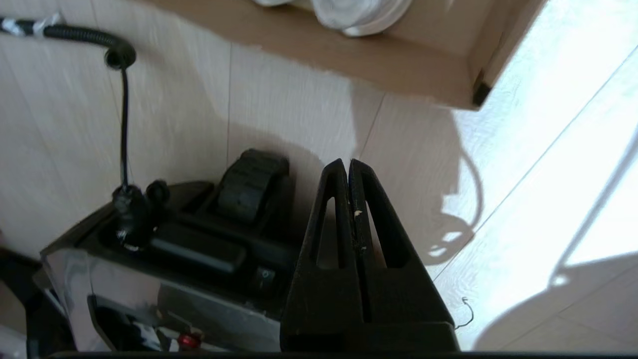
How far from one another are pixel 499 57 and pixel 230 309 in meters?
0.303

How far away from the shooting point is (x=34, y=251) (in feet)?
3.512

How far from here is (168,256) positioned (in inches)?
12.47

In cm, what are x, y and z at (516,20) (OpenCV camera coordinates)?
(13.4, -11.0, 21.7)

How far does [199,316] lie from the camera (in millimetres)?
316

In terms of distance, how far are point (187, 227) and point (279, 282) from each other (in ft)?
0.380

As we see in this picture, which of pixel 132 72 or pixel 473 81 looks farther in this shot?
pixel 132 72

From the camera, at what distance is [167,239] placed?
32.0 centimetres

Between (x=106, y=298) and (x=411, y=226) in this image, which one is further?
(x=411, y=226)

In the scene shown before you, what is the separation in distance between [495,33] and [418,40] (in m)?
0.086

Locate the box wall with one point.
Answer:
[349, 55]

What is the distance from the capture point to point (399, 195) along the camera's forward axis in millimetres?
478

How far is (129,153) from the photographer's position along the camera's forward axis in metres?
0.607

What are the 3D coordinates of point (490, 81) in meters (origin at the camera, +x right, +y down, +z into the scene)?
(0.126, -0.074, 0.237)

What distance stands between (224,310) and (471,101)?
28.4cm

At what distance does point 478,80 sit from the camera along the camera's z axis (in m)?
0.262

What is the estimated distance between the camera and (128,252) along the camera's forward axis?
0.321 meters
